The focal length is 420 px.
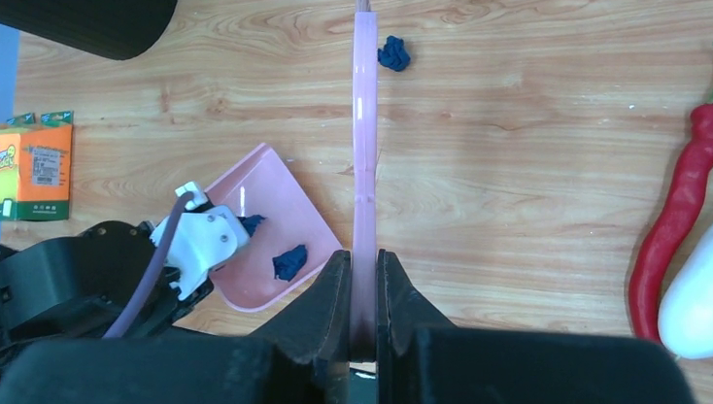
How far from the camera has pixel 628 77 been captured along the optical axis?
34.8 centimetres

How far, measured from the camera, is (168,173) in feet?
1.757

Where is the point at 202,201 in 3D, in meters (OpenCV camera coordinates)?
(-0.119, 0.000, 0.323)

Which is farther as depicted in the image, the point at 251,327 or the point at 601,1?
the point at 251,327

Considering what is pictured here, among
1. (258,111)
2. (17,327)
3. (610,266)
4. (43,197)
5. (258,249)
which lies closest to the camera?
(17,327)

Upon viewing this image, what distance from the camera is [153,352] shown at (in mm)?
34

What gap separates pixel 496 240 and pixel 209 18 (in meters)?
0.435

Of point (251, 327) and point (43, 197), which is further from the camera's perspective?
point (43, 197)

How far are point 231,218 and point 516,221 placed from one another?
24.8cm

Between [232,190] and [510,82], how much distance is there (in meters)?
0.314

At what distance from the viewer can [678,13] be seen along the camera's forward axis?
0.337 metres

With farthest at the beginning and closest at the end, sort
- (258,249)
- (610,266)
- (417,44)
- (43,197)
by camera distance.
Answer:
(43,197) > (258,249) > (417,44) > (610,266)

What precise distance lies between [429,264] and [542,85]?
0.193 metres

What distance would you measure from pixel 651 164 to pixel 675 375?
1.241 feet

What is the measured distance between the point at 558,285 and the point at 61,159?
652mm

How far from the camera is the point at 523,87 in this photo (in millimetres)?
380

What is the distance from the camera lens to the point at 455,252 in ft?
1.288

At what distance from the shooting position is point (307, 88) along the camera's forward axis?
1.528 feet

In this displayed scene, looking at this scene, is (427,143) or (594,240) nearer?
(594,240)

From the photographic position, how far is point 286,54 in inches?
18.86

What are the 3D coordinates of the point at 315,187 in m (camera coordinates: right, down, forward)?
(-0.044, -0.015, 0.454)

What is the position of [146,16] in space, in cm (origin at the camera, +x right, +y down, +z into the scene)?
(-26.2, -23.1, 52.4)

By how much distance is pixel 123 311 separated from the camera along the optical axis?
0.235 meters
